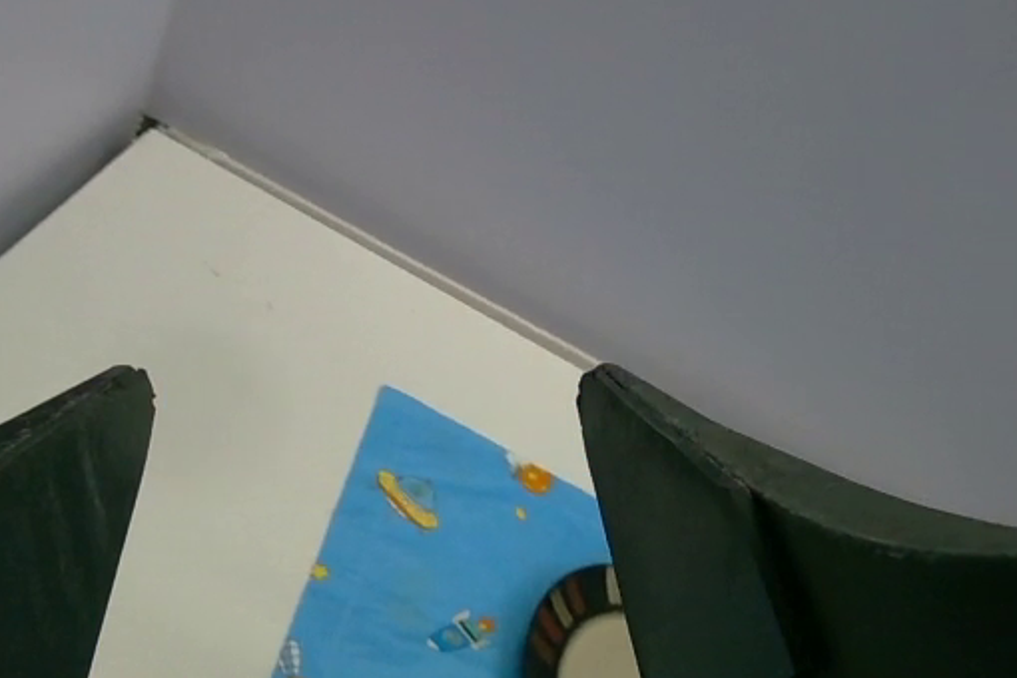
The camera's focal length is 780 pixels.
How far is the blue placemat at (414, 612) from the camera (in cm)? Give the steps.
True span ≈ 15.0 cm
Edges: (312, 573), (520, 654)
Span in the image = √((520 - 312)² + (654 - 573)²) = 223 px
Depth = focal length · true span / span in the image = 780 · 15.0 / 223 = 52.5 cm
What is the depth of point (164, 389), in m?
0.534
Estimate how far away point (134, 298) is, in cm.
58.0
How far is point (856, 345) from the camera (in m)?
0.718
